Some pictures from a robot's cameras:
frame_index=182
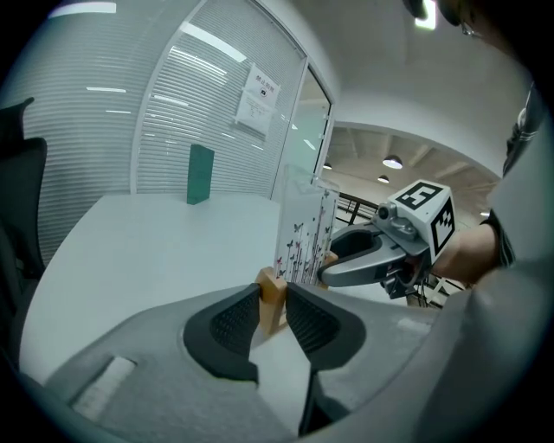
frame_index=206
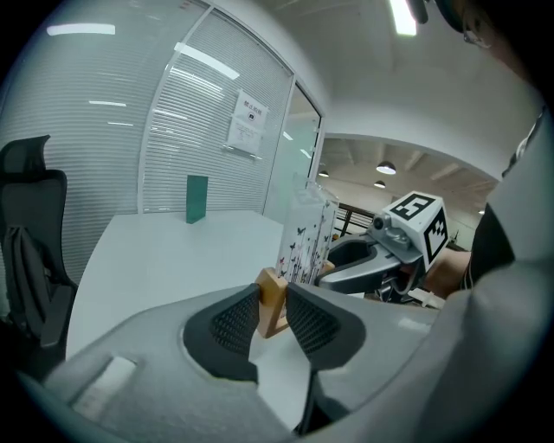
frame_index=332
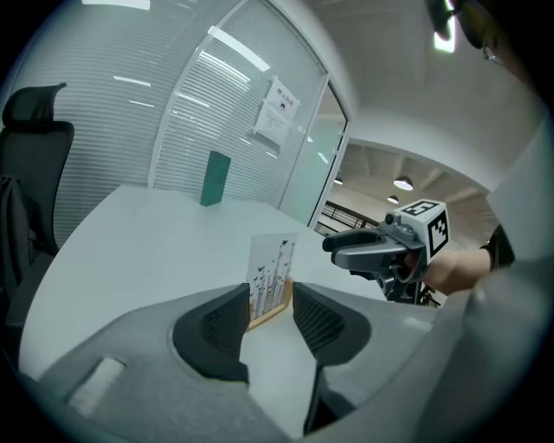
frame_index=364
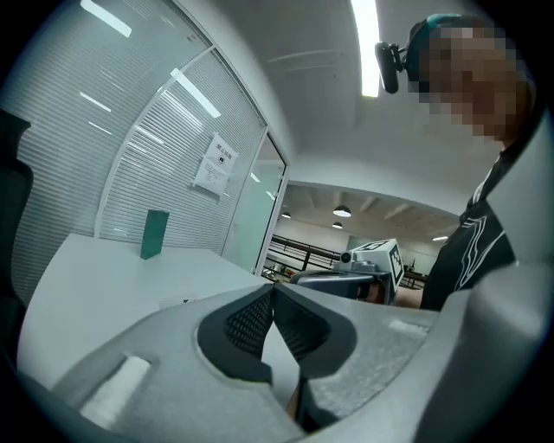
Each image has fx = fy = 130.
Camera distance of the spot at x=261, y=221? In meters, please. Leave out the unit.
2.013
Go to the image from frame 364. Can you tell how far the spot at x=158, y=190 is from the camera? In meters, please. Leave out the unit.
0.682
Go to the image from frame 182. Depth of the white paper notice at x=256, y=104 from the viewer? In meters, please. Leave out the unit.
0.771
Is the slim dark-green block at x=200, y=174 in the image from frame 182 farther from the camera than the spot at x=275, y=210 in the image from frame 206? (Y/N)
N
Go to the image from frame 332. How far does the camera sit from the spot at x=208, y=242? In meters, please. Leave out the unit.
0.344
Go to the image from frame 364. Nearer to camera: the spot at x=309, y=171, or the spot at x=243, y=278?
spot at x=243, y=278
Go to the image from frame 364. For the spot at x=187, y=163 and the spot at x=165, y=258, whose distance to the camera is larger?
spot at x=187, y=163
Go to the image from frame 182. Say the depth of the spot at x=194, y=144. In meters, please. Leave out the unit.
0.436
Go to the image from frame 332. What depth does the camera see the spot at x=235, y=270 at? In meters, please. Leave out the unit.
0.284
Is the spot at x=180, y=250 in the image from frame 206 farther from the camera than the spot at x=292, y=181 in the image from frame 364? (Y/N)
N
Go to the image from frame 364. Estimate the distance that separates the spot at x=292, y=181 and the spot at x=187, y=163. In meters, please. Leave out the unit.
1.958
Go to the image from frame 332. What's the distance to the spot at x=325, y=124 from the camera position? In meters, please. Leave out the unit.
1.395
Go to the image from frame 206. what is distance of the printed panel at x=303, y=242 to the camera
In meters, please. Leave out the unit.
0.124
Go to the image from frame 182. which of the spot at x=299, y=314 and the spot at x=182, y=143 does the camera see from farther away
spot at x=182, y=143
